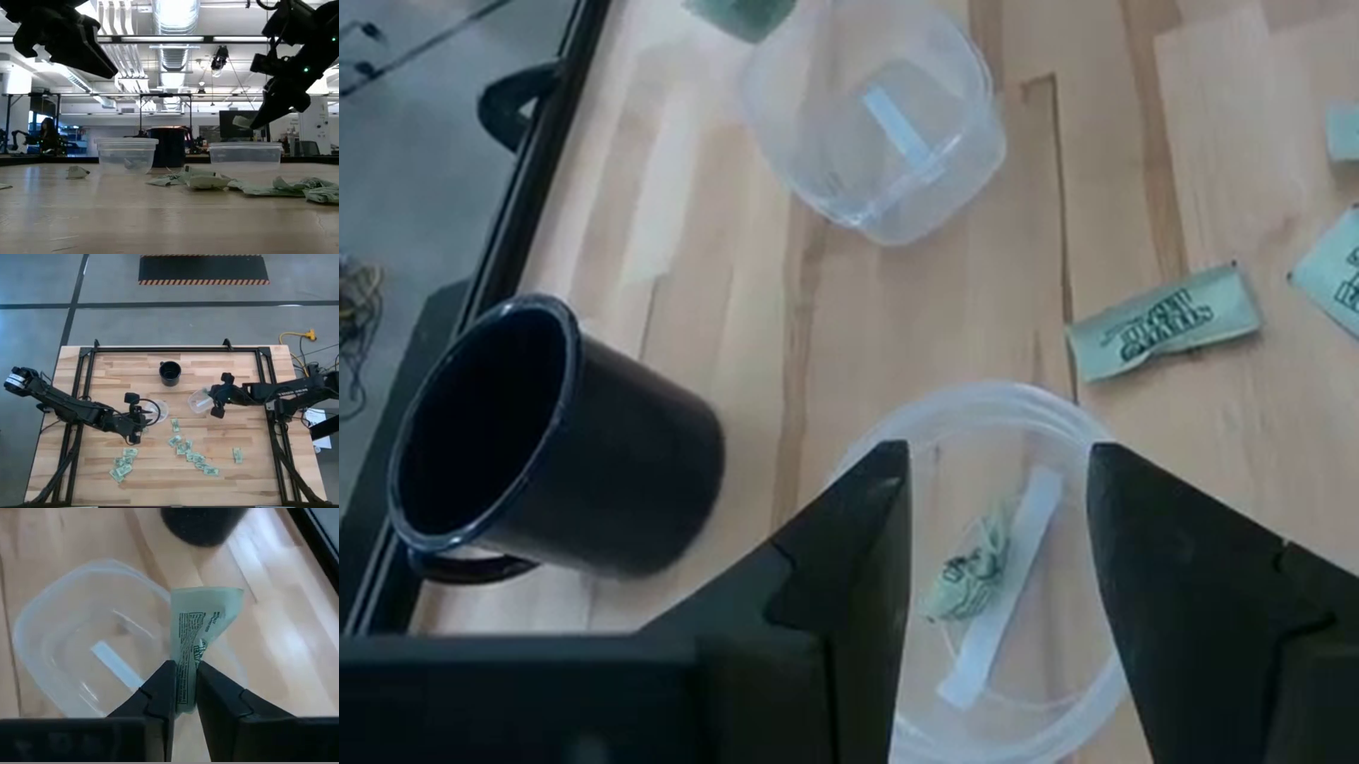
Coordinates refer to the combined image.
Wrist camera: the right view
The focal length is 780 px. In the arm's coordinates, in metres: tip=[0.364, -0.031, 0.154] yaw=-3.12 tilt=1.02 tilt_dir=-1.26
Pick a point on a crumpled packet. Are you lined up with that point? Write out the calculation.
Crumpled packet: pixel (985, 561)
Going straight down, the gripper lands at: (1188, 672)
Gap right in the picture: about -0.055 m
Gap up in the picture: about 0.037 m
Picture right, in the arm's axes = (cos(yaw), sin(yaw)) = (cos(-3.12), sin(-3.12)) = (-1.000, -0.022)
Picture up, in the arm's axes = (-sin(yaw), cos(yaw)) = (0.022, -1.000)
Move = gap right * picture right + gap up * picture up = -0.055 * (-1.000, -0.022) + 0.037 * (0.022, -1.000) = (0.056, -0.036) m
New position = tip + move = (0.364, -0.031) + (0.056, -0.036) = (0.420, -0.067) m
Distance to move = sqrt(0.056^2 + (-0.036)^2) = 0.067 m
Lined up (within 0.02 m)? 0.067 >= 0.02, so no
